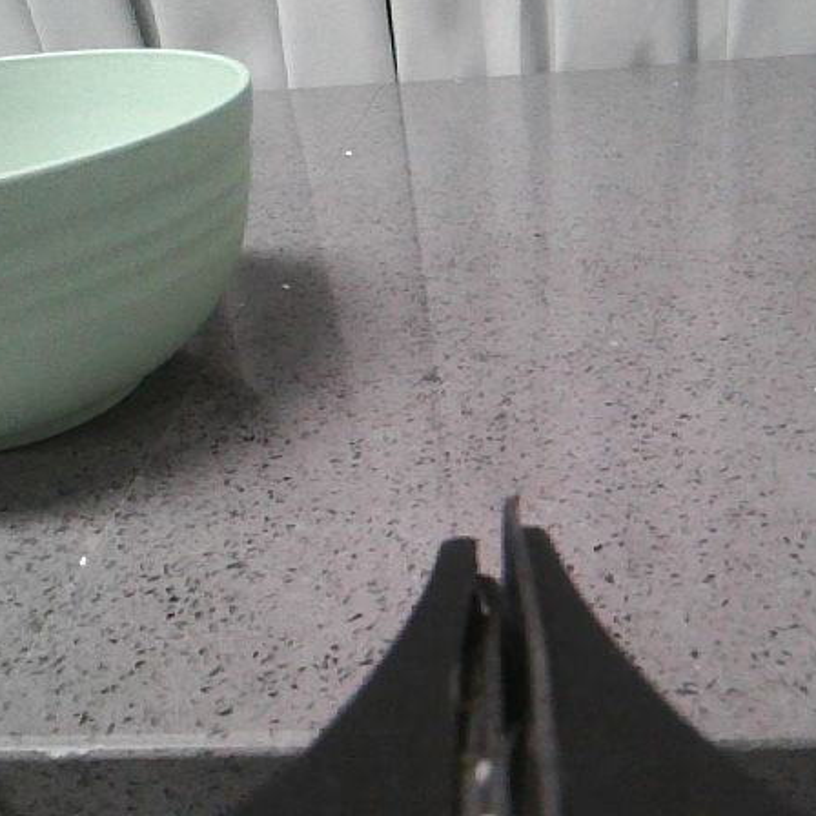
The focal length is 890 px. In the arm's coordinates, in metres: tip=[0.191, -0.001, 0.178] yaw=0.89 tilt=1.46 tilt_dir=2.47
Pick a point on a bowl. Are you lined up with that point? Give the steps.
Bowl: pixel (75, 183)
Spot straight below the gripper: below the picture
Error right in the picture: about -0.099 m
Error up in the picture: about 0.123 m
Picture right, in the arm's axes = (cos(yaw), sin(yaw)) = (cos(0.89), sin(0.89)) = (0.629, 0.777)
Picture up, in the arm's axes = (-sin(yaw), cos(yaw)) = (-0.777, 0.629)
Move = error right * picture right + error up * picture up = -0.099 * (0.629, 0.777) + 0.123 * (-0.777, 0.629) = (-0.158, 0.000) m
Target = tip + move = (0.191, -0.001) + (-0.158, 0.000) = (0.033, -0.001) m
Distance to move = sqrt((-0.158)^2 + 0.000^2) = 0.158 m
Lined up (within 0.02 m)? 0.158 >= 0.02, so no
